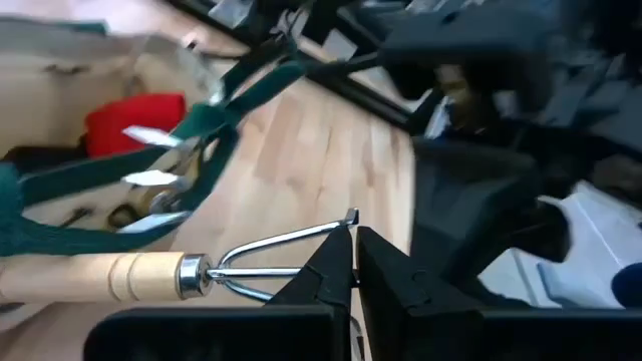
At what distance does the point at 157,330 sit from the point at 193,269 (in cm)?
8.1

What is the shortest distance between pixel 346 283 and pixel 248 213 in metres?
0.296

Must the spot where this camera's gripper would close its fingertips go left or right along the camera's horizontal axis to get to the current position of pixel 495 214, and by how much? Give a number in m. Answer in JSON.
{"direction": "right", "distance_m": 0.065}

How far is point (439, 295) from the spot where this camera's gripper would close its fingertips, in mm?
49

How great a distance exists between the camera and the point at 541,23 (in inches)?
4.12

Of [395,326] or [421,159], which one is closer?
[395,326]

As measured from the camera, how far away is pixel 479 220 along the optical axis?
0.465ft

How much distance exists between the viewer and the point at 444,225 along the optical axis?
0.149 m

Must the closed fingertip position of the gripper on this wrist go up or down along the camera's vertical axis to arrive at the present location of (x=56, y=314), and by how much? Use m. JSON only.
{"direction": "down", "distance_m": 0.070}

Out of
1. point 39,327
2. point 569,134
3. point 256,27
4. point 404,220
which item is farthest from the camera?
point 256,27

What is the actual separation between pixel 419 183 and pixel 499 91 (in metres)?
0.053

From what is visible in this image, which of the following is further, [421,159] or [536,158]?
[421,159]

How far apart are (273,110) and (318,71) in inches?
6.58

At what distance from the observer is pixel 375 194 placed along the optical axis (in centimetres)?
49.1

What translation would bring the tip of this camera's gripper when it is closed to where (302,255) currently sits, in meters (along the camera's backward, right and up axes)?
(-0.240, -0.033, -0.058)

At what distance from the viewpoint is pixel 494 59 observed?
0.371 ft

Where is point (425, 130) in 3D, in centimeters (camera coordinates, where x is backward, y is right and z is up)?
(-65.4, 20.6, 10.7)

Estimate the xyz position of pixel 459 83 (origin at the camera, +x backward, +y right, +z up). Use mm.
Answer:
(-133, 56, 41)

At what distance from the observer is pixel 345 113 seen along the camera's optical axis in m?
0.604

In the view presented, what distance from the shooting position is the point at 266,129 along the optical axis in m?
0.460

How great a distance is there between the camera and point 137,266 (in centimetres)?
11.2

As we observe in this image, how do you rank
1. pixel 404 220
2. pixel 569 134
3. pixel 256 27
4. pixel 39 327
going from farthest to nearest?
1. pixel 256 27
2. pixel 404 220
3. pixel 39 327
4. pixel 569 134

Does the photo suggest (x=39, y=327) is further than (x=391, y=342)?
Yes

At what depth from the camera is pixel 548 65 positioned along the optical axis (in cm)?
11.8

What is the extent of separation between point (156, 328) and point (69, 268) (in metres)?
0.112

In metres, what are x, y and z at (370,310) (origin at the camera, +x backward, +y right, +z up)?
(-0.083, 0.012, -0.033)

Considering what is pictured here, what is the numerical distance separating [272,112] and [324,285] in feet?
1.481
